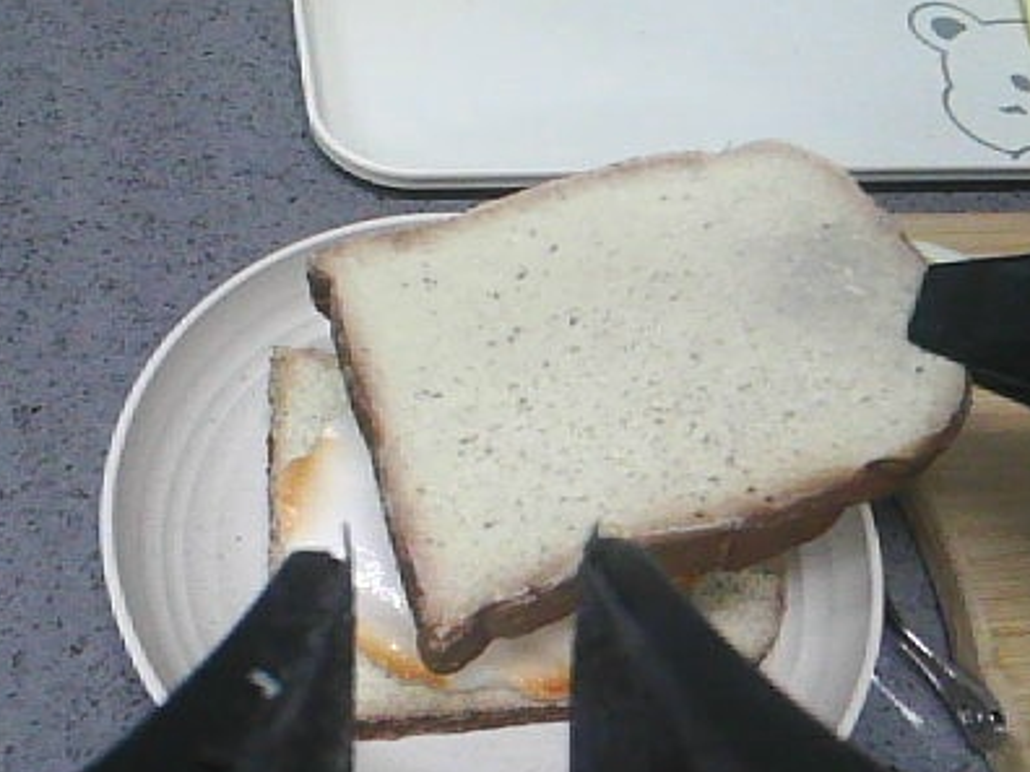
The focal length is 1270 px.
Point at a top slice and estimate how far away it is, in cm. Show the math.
Location: (656, 349)
Endpoints: (375, 463), (913, 301)
Size in the image = √((913 − 375)² + (463 − 301)²) = 562 px
Physical size ≈ 13.3 cm
Depth = focal length × physical size / size in the image = 1270 × 13.3 / 562 = 30.1 cm
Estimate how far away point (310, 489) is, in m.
0.318
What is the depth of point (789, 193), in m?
0.325
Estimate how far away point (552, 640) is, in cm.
30.4
